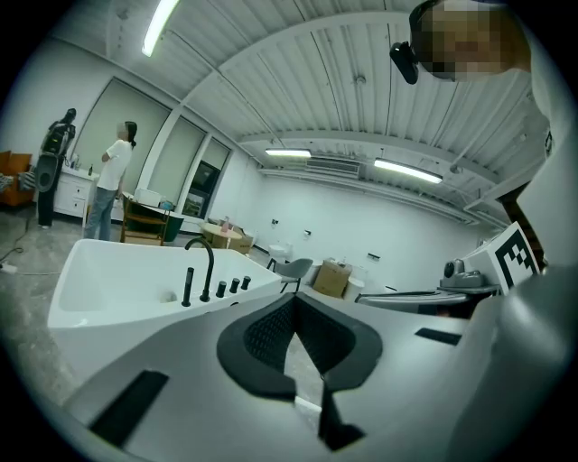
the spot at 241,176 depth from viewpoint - 3.81 meters
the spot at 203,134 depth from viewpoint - 2.58 meters
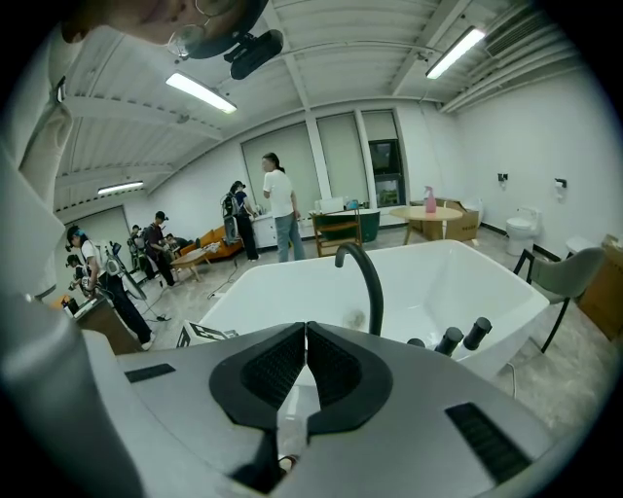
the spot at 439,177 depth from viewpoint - 2.28 meters
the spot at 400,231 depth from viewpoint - 2.69 meters
